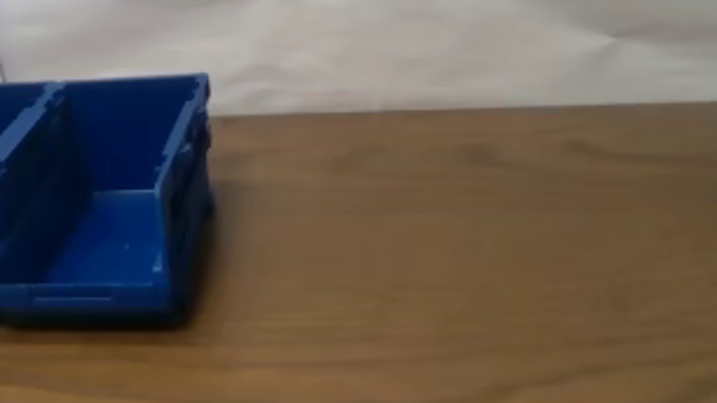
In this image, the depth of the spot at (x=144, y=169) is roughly 49.3 cm.
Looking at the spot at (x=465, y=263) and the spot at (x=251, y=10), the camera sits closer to the spot at (x=465, y=263).
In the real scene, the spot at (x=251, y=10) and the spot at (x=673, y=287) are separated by 34.0 cm, point to point.
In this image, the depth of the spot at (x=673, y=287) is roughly 42.0 cm.
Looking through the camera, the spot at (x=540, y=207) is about 49.1 cm away.
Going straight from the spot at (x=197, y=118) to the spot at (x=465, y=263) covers 16.9 cm.
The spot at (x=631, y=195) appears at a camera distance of 50.4 cm.
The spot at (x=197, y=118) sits 42.0 cm from the camera.
